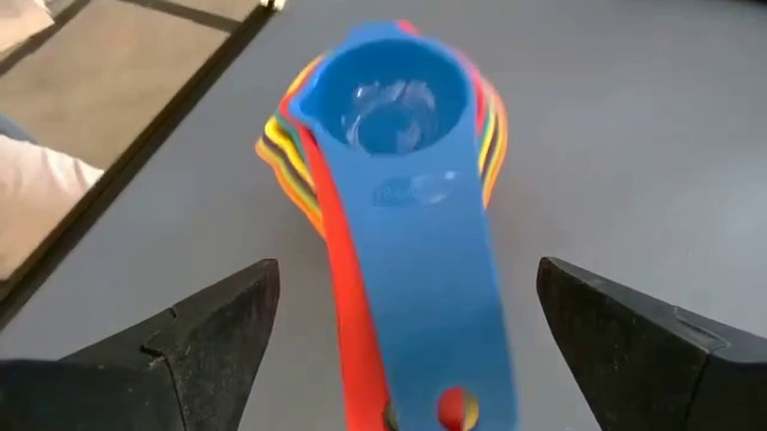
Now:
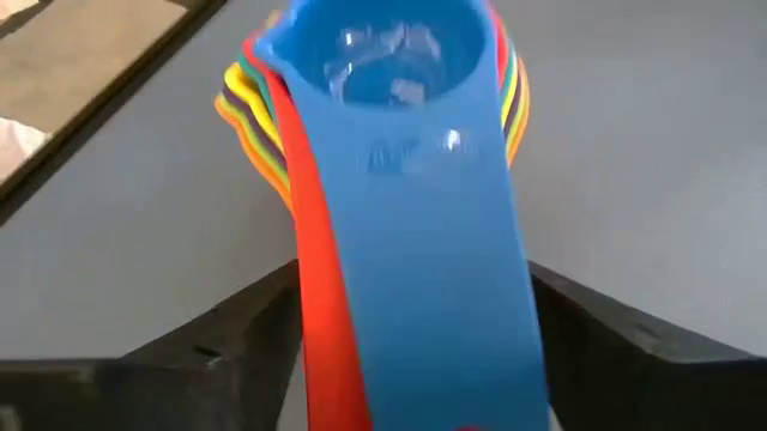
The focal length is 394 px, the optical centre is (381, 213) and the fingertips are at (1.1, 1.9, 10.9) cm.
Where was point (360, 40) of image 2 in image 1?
[368, 92]
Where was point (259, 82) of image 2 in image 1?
[293, 133]
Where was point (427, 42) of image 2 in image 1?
[423, 94]
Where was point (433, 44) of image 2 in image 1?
[428, 96]
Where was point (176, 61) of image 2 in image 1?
[209, 96]
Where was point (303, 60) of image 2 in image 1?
[325, 114]
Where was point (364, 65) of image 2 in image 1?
[373, 112]
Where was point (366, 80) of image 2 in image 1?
[375, 126]
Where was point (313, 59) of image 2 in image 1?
[332, 112]
